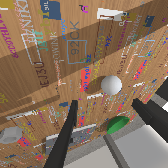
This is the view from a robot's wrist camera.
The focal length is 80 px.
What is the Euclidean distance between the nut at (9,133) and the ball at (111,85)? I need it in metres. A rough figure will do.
0.22m.
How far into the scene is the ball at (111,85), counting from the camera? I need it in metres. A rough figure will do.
0.16m.
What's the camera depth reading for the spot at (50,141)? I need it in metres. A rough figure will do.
0.25m.
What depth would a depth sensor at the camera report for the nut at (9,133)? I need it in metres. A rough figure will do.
0.16m.
